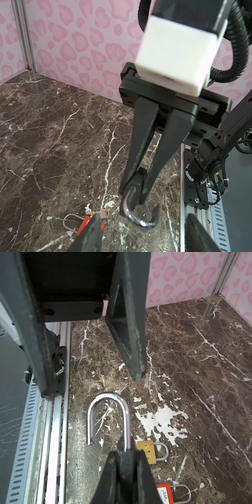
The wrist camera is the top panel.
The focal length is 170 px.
Depth-wise, along the approach, the small black padlock @ 140,177 lies in front of the fingers by 0.044 m.
